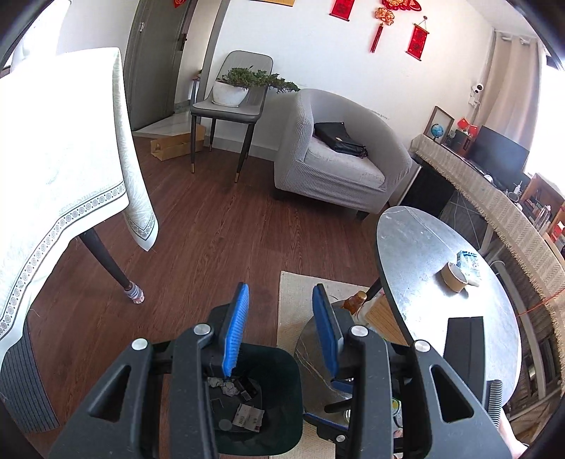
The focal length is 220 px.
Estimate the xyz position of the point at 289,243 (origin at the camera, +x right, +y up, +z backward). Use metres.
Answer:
(0.042, -0.046, -1.027)

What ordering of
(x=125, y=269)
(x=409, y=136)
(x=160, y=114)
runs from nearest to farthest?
(x=125, y=269) < (x=409, y=136) < (x=160, y=114)

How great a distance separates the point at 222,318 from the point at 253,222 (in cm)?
99.4

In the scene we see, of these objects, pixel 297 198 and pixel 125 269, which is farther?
pixel 297 198

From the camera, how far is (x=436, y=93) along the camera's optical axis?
1.137 meters

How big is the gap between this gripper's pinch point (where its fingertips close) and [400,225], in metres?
0.328

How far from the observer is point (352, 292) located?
89.5 centimetres

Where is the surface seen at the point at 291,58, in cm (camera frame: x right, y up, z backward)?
(7.9, 122.5, -115.2)

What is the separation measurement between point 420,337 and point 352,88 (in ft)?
5.369

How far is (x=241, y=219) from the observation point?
1.067m

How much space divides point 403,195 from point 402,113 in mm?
671

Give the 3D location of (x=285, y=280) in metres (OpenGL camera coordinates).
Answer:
(0.019, -0.185, -0.859)

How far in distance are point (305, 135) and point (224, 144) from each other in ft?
3.026

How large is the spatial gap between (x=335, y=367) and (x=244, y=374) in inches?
23.11

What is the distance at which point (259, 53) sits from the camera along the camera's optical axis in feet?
3.698

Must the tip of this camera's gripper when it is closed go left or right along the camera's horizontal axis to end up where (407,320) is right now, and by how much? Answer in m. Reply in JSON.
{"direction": "right", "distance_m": 0.144}

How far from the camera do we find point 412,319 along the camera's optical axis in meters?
0.204

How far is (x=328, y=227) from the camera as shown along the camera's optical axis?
121.0cm

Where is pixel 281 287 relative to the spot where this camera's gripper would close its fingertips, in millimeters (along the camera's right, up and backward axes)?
(6, -173, -695)

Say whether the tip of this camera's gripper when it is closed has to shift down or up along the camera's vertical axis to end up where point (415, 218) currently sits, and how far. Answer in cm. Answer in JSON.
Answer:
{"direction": "up", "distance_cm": 7.1}

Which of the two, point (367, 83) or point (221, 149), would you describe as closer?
point (367, 83)

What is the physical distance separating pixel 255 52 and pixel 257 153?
0.818 m

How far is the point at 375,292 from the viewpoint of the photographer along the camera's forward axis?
0.573 meters

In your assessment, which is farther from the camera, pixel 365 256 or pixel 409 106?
pixel 409 106

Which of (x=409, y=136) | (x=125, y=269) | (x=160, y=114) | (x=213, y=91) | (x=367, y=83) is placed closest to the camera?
(x=125, y=269)

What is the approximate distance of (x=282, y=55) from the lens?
3.729ft

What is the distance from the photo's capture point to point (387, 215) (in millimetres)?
373
